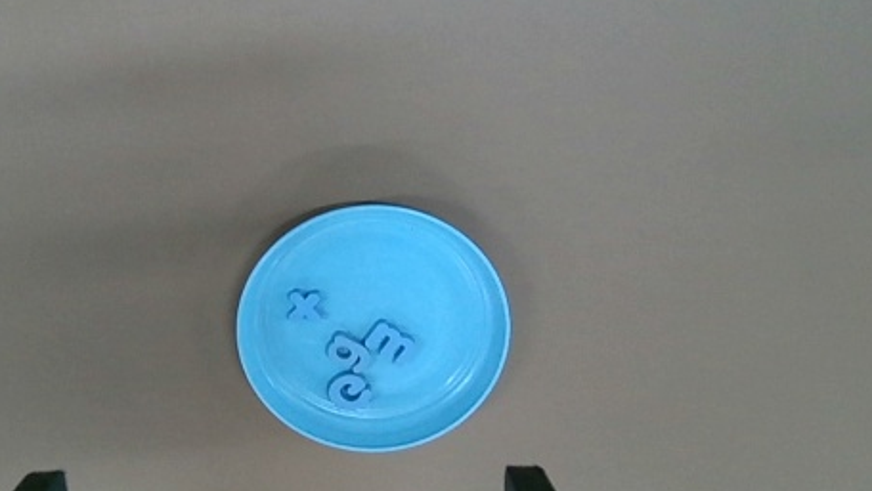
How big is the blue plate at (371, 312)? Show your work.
True size ≈ 19.6 cm
Edge pixels: (238, 328), (509, 328)
Size in pixels = 509 - 238 = 271 px
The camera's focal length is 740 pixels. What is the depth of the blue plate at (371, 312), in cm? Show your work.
Depth = focal length · true size / size in pixels = 740 · 19.6 / 271 = 53.5 cm
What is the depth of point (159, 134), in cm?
51.7
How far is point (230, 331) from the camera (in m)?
0.56
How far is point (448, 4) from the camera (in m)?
0.49
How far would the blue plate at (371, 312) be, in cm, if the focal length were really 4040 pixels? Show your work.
Depth = focal length · true size / size in pixels = 4040 · 19.6 / 271 = 292.2 cm
